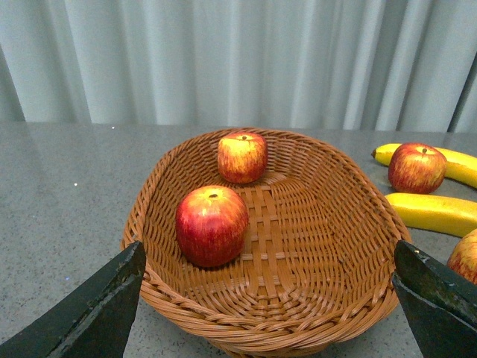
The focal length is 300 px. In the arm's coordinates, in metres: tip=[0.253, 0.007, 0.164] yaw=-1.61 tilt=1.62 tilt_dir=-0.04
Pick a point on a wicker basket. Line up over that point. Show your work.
Wicker basket: at (307, 286)
Going straight down, the gripper lands: below the picture
Offset right in the picture ≈ 0.055 m
Offset up in the picture ≈ 0.109 m
Picture right, in the arm's axes = (cos(yaw), sin(yaw)) = (cos(-1.61), sin(-1.61)) = (-0.039, -0.999)
Picture up, in the arm's axes = (-sin(yaw), cos(yaw)) = (0.999, -0.039)
Move = offset right · picture right + offset up · picture up = 0.055 · (-0.039, -0.999) + 0.109 · (0.999, -0.039) = (0.107, -0.059) m
New position = tip + move = (0.253, 0.007) + (0.107, -0.059) = (0.360, -0.052) m
Distance to move = √(0.107² + (-0.059)²) = 0.122 m
Lined up to begin with (within 0.02 m)? 0.122 ≥ 0.02, so no
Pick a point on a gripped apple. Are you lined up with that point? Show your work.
Gripped apple: at (212, 212)
Going straight down, the gripper lands: below the picture
Offset right in the picture ≈ -0.029 m
Offset up in the picture ≈ 0.137 m
Picture right, in the arm's axes = (cos(yaw), sin(yaw)) = (cos(-1.61), sin(-1.61)) = (-0.039, -0.999)
Picture up, in the arm's axes = (-sin(yaw), cos(yaw)) = (0.999, -0.039)
Move = offset right · picture right + offset up · picture up = -0.029 · (-0.039, -0.999) + 0.137 · (0.999, -0.039) = (0.138, 0.024) m
New position = tip + move = (0.253, 0.007) + (0.138, 0.024) = (0.391, 0.031) m
Distance to move = √(0.138² + 0.024²) = 0.140 m
Lined up (within 0.02 m)? 0.140 ≥ 0.02, so no
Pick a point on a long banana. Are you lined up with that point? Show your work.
Long banana: at (434, 212)
Going straight down, the gripper lands: below the picture
Offset right in the picture ≈ 0.222 m
Offset up in the picture ≈ 0.208 m
Picture right, in the arm's axes = (cos(yaw), sin(yaw)) = (cos(-1.61), sin(-1.61)) = (-0.039, -0.999)
Picture up, in the arm's axes = (-sin(yaw), cos(yaw)) = (0.999, -0.039)
Move = offset right · picture right + offset up · picture up = 0.222 · (-0.039, -0.999) + 0.208 · (0.999, -0.039) = (0.199, -0.230) m
New position = tip + move = (0.253, 0.007) + (0.199, -0.230) = (0.452, -0.223) m
Distance to move = √(0.199² + (-0.230)²) = 0.304 m
Lined up (within 0.02 m)? 0.304 ≥ 0.02, so no
